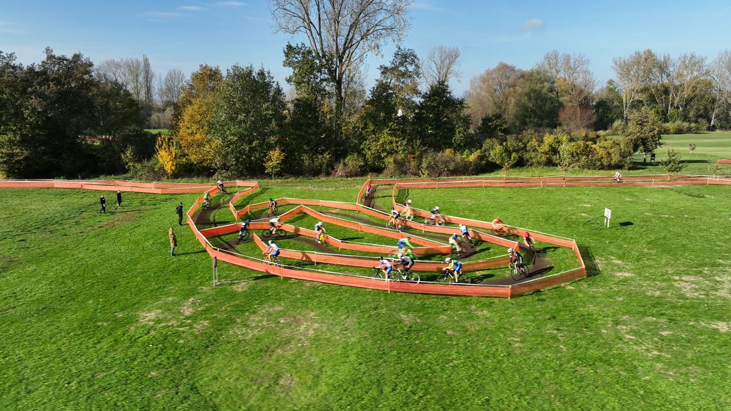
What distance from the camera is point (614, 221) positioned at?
31.0 metres

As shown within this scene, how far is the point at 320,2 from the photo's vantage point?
55844mm

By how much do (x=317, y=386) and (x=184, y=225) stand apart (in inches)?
928

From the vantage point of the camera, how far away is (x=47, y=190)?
4641 cm

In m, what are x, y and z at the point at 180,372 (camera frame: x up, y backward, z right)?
(-5.94, -15.29, -6.56)

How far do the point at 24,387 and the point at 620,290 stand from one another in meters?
24.6

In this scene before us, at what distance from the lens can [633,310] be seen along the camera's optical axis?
1861 cm

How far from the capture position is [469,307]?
1952 centimetres

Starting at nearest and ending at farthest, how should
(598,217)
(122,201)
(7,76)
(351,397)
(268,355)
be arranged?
(351,397)
(268,355)
(598,217)
(122,201)
(7,76)

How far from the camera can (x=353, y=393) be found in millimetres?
13859

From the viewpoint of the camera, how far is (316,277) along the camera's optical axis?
22812 mm

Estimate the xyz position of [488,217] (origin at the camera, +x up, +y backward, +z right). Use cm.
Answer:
(-90, -3369, 960)

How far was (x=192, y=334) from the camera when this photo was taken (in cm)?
1794

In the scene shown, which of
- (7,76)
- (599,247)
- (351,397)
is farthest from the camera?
(7,76)

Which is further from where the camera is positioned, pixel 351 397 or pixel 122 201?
pixel 122 201

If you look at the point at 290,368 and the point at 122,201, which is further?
the point at 122,201

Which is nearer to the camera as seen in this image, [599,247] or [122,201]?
[599,247]

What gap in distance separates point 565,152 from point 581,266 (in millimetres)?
35116

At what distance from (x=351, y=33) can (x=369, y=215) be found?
32.3 m

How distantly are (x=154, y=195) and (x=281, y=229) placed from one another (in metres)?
20.2

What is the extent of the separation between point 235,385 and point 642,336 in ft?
49.9

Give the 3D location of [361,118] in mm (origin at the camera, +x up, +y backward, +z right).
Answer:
(11903, -58844, -481)

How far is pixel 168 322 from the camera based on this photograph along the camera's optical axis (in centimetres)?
1908
